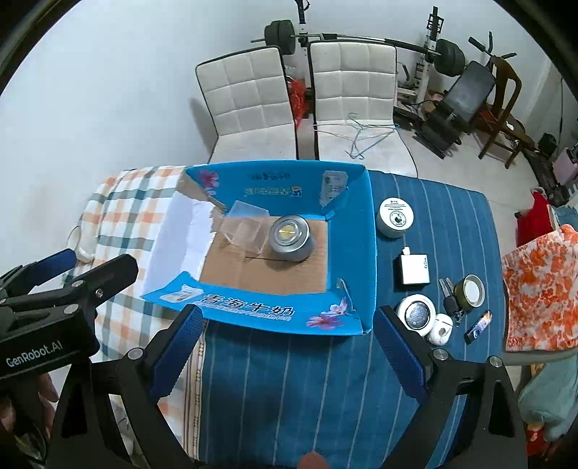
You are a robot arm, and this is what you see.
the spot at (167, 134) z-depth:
87.2 centimeters.
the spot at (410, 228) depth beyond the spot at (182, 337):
30.3 centimeters.
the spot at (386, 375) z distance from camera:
30.4 centimeters.
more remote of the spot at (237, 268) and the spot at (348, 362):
The spot at (237, 268).
